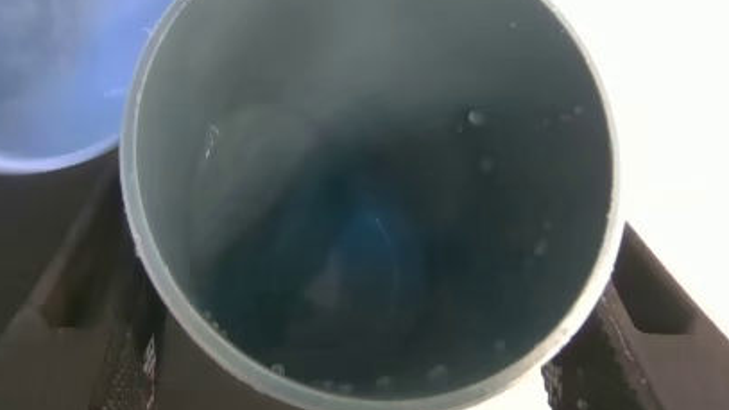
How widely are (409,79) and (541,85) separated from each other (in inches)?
1.08

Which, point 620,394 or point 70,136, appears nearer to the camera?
point 620,394

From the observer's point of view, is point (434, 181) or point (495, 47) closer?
point (495, 47)

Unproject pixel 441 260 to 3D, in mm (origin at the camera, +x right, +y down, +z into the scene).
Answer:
(16, 12, 131)

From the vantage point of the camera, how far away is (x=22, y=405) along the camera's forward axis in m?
0.065

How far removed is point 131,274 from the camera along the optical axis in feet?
0.274

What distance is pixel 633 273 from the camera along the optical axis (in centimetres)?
9.5

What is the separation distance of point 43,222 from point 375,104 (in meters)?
0.180

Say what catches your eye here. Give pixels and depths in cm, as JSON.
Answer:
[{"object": "mint-green cup", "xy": [369, 153], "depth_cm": 13.3}]

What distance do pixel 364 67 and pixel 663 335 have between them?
0.066 meters

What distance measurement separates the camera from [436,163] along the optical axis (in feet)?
0.410

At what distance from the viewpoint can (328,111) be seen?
0.124 metres

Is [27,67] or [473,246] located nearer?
[473,246]

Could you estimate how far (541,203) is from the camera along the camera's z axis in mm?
99

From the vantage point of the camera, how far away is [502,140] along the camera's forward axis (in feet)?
0.352

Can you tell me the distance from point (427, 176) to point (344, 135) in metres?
0.020

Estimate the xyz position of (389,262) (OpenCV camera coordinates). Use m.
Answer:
(0.006, 0.014, 0.141)

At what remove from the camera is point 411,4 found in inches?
3.84
